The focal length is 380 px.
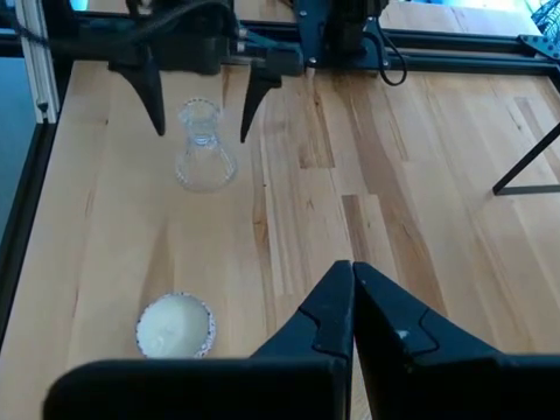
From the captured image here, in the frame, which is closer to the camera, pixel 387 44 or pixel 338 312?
pixel 338 312

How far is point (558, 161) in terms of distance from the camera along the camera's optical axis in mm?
492

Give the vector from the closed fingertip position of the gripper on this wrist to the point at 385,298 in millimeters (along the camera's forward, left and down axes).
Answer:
(-29, 0, 0)

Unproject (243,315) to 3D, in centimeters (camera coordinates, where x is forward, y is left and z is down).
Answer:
(36.1, 3.3, 9.9)

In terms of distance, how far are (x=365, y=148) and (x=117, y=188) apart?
0.292 metres

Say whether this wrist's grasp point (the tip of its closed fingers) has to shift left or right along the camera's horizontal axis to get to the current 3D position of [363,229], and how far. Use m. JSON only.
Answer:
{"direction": "right", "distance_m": 0.072}

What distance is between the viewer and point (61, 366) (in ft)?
1.085

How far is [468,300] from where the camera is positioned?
0.382m

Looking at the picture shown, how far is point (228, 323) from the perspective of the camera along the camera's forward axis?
1.168ft

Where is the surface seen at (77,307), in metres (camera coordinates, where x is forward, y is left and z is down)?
(0.356, 0.179, 0.087)

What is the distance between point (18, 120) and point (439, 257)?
49.8 cm

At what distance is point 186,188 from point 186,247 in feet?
0.234

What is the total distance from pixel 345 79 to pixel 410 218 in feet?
0.763

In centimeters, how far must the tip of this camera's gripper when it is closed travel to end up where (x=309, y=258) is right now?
28.9

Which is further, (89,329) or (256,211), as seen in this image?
(256,211)

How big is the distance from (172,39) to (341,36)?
0.310 m

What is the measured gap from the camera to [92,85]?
0.493 meters

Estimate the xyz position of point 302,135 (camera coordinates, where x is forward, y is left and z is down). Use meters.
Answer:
(0.479, -0.030, -0.093)

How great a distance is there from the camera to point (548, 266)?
40.9 centimetres

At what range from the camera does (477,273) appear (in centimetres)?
39.8

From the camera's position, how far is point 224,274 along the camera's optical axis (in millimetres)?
380

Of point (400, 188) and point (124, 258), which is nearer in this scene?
point (124, 258)

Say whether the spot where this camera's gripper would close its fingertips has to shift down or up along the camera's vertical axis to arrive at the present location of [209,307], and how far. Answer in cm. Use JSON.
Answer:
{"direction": "down", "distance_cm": 7.2}

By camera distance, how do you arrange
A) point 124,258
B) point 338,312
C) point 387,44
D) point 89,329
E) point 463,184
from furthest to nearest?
point 387,44, point 463,184, point 124,258, point 89,329, point 338,312

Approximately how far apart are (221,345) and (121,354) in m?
0.083

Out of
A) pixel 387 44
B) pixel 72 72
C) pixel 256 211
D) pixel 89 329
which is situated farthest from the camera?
pixel 387 44

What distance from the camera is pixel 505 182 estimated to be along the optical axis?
43.5cm
